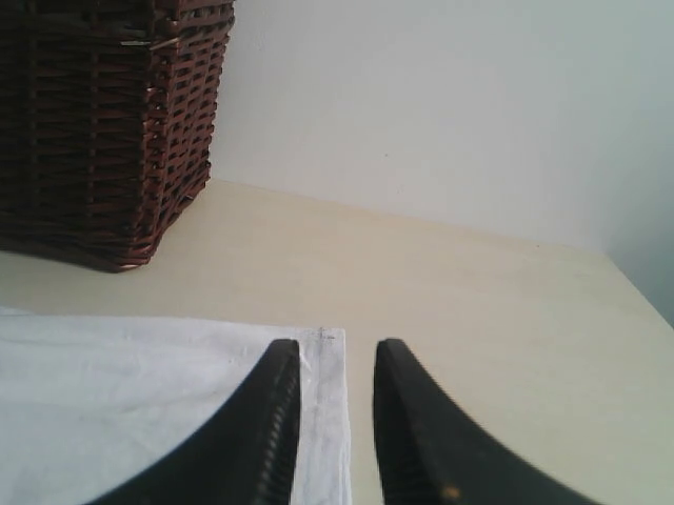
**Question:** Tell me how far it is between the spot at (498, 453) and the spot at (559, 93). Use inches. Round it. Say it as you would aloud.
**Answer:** twenty-five inches

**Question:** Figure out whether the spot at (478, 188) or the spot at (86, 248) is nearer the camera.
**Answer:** the spot at (86, 248)

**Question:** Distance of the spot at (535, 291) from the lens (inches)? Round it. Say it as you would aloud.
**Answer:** twenty-three inches

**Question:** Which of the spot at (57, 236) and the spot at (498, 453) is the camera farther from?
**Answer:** the spot at (57, 236)

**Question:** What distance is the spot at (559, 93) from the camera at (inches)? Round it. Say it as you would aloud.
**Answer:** twenty-four inches

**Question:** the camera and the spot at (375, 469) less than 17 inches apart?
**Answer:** yes

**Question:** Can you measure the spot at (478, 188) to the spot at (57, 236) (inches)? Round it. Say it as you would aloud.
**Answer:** nineteen inches

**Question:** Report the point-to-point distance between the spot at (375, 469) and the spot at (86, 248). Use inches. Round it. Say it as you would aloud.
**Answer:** twelve inches

